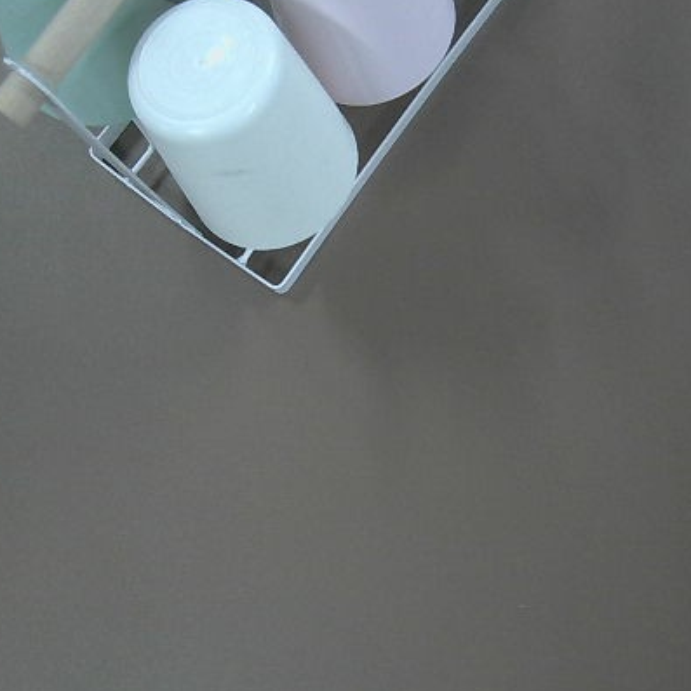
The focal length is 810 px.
(1) How wide must the gripper open to fit around the cup at 234,112? A rough figure will do.
Solution: 6 cm
(2) Tell me the actual length of the cup at 234,112. A rough figure will do.
Solution: 10 cm
(3) please estimate depth for the cup at 234,112
A rough figure will do.
Solution: 27 cm
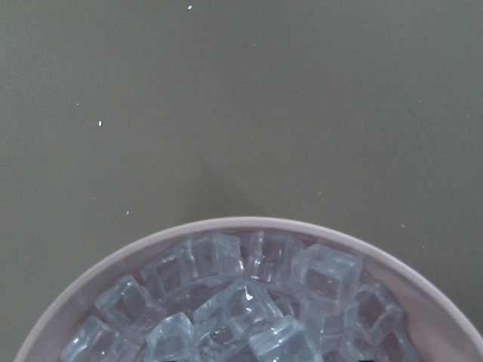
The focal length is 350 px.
(4) How wide must the gripper open to fit around the ice at 126,305? A rough figure will do.
Solution: 3 cm
(5) please estimate depth for the ice at 126,305
A rough figure will do.
Solution: 16 cm
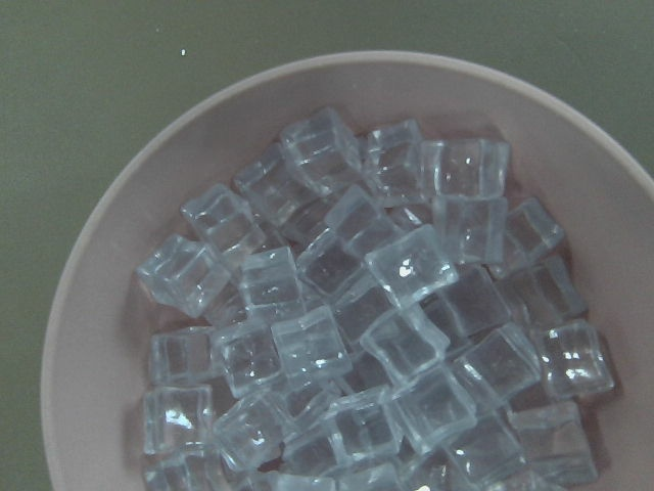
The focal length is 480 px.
(6) please estimate depth for the ice at 178,413
A rough figure will do.
Solution: 18 cm
